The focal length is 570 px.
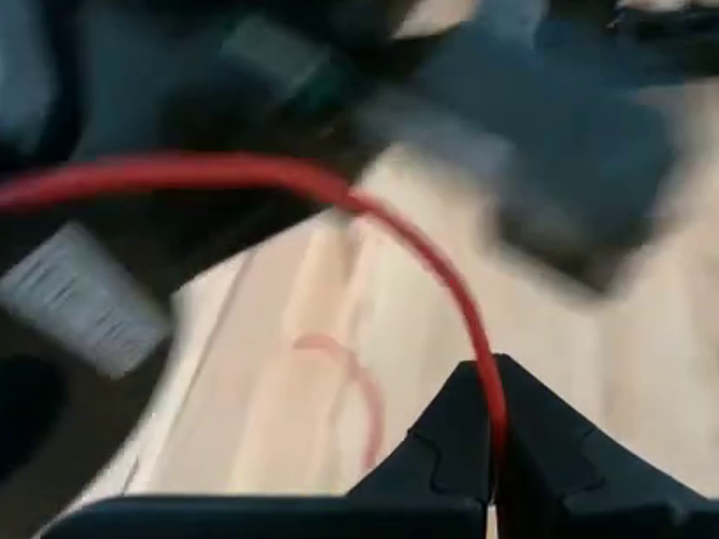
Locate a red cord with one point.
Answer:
(443,270)

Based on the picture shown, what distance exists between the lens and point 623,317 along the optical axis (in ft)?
0.907

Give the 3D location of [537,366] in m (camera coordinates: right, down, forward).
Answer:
(0.089, 0.048, 0.273)

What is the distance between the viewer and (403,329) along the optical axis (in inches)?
12.21

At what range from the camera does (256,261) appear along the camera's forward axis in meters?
0.376

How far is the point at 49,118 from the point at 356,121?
2.06 inches

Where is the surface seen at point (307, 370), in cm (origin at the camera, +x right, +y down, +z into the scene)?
(-2.7, 5.4, 31.0)

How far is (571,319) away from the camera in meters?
0.284

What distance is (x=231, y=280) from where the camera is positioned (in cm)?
37.1

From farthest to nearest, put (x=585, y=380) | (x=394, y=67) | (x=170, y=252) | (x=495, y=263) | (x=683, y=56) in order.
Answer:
(x=683, y=56), (x=495, y=263), (x=585, y=380), (x=170, y=252), (x=394, y=67)

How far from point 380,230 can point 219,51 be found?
0.275m

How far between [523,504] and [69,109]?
9.9cm

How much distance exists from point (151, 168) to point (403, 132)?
0.132ft

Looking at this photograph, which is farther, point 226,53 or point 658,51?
point 658,51

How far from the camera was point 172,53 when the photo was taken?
9.2 centimetres

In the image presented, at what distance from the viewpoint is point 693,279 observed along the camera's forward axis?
0.280m

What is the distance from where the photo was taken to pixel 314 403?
295 millimetres

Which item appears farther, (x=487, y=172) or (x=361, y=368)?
(x=361, y=368)
